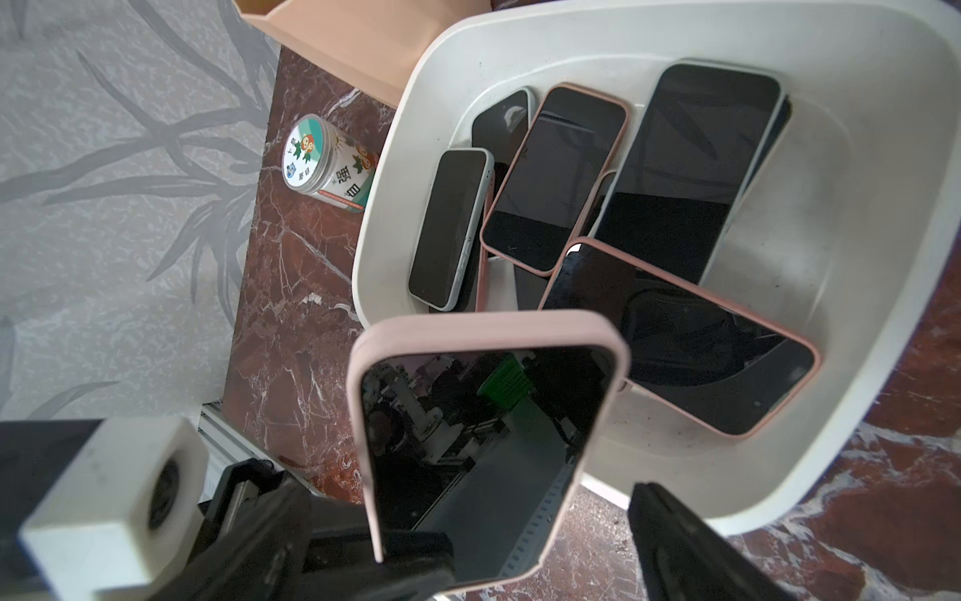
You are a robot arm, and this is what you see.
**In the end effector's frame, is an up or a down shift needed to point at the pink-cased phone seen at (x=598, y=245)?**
For pointing at the pink-cased phone seen at (x=598, y=245), the required vertical shift in the tool frame is up.

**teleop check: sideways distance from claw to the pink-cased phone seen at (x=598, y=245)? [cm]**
Taken left-right from the claw, the pink-cased phone seen at (x=598, y=245) is located 7.9cm right.

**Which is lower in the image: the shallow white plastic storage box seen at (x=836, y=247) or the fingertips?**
The fingertips are lower in the image.

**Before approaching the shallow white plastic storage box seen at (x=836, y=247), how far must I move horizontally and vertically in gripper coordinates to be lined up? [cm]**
The sideways and vertical offset from the gripper's axis to the shallow white plastic storage box seen at (x=836, y=247) is 22.3cm right and 2.4cm up.

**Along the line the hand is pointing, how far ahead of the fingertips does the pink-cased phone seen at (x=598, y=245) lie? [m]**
The approach depth from the fingertips to the pink-cased phone seen at (x=598, y=245) is about 0.143m.

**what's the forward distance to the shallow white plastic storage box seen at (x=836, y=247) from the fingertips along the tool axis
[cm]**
The approach-axis offset between the TCP and the shallow white plastic storage box seen at (x=836, y=247) is 13.8cm.

